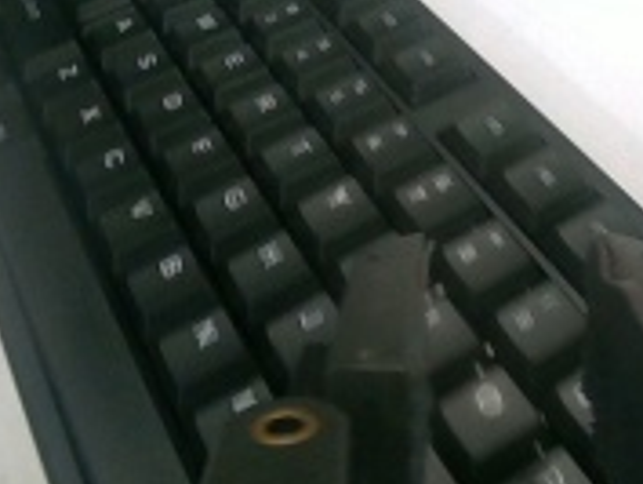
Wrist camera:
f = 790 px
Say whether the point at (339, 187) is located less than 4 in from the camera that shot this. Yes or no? No.
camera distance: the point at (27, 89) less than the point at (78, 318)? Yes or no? No.
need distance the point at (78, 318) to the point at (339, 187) About 2.4 in.
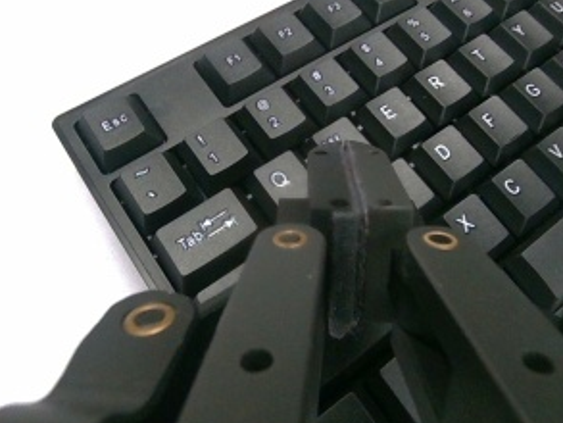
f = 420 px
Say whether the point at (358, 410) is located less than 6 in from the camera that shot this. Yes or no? Yes.
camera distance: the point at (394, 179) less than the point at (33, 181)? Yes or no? Yes.
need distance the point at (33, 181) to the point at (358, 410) About 4.5 in.
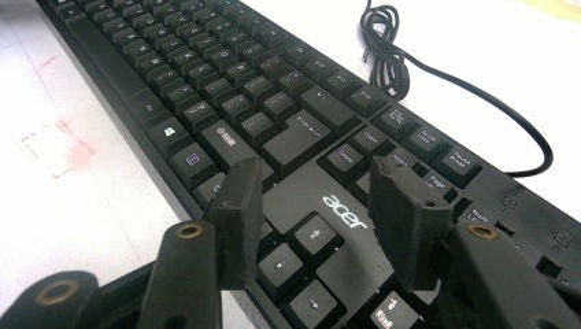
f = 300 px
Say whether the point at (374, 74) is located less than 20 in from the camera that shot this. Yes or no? Yes.
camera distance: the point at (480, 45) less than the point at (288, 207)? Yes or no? No.
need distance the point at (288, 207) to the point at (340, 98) About 3.0 in.
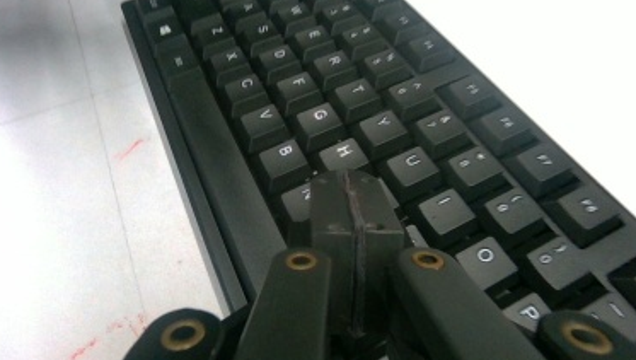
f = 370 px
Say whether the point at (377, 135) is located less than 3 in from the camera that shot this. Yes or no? No.
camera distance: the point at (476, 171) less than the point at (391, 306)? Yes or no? No.
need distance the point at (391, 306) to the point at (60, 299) About 4.5 in.
